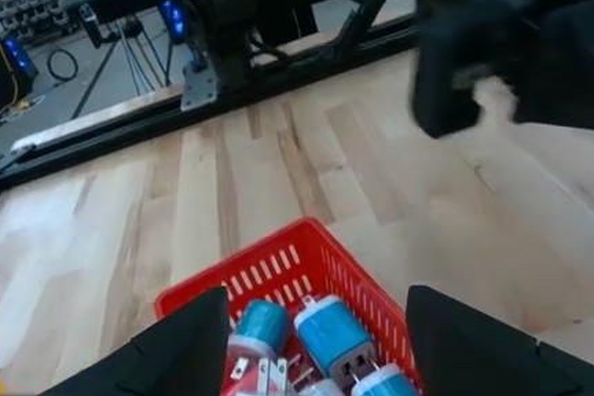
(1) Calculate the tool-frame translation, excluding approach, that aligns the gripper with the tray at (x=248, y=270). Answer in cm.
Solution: 3.1 cm left, 7.0 cm down
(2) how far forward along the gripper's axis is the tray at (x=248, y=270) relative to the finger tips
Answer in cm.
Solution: approximately 16.2 cm
